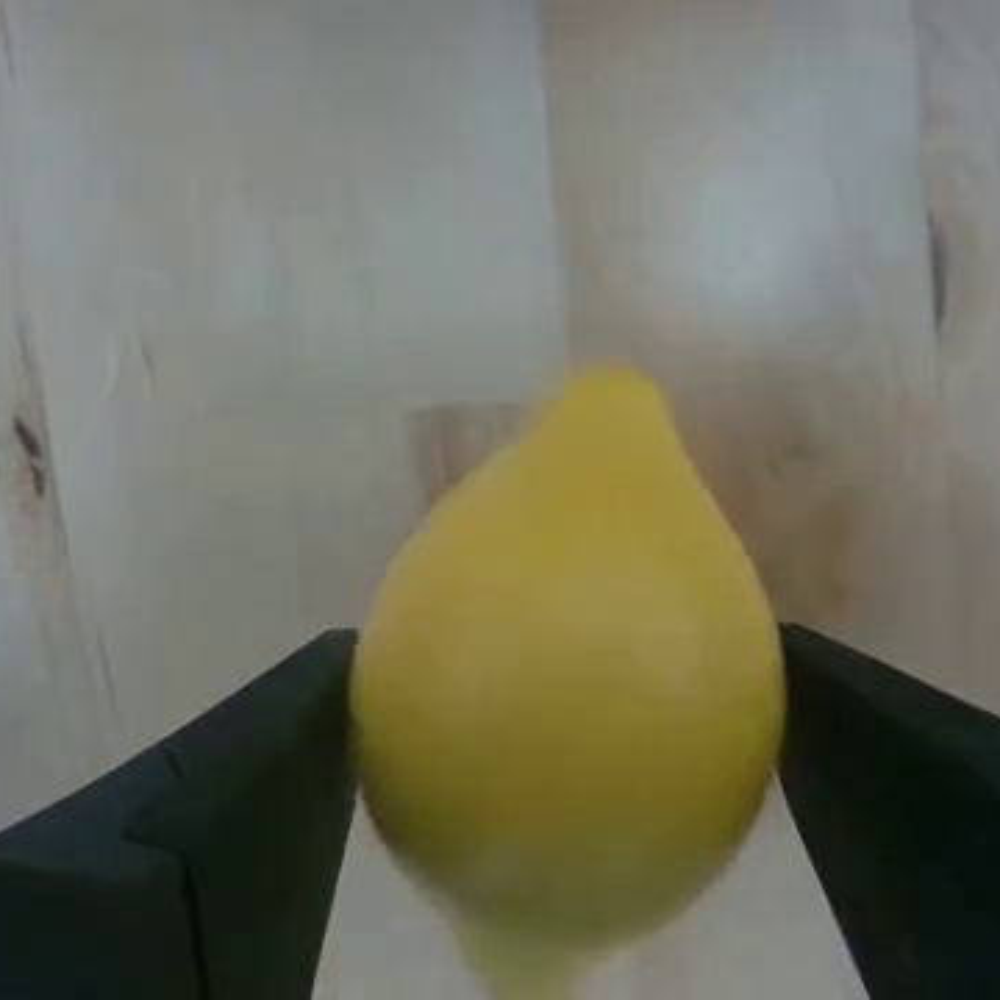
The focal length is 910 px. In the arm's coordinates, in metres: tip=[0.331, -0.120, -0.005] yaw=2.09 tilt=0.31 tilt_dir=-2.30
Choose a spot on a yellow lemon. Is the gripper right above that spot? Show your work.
Yellow lemon: pixel (565, 662)
Going straight down, the gripper lands at: (565, 658)
Offset right in the picture: about 0.000 m
Offset up in the picture: about 0.007 m
Picture right, in the arm's axes = (cos(yaw), sin(yaw)) = (cos(2.09), sin(2.09)) = (-0.496, 0.868)
Picture up, in the arm's axes = (-sin(yaw), cos(yaw)) = (-0.868, -0.496)
Move = offset right * picture right + offset up * picture up = 0.000 * (-0.496, 0.868) + 0.007 * (-0.868, -0.496) = (-0.006, -0.003) m
New position = tip + move = (0.331, -0.120) + (-0.006, -0.003) = (0.325, -0.123) m
Length of the move = sqrt((-0.006)^2 + (-0.003)^2) = 0.007 m
Lined up (within 0.02 m)? 0.007 < 0.02, so yes
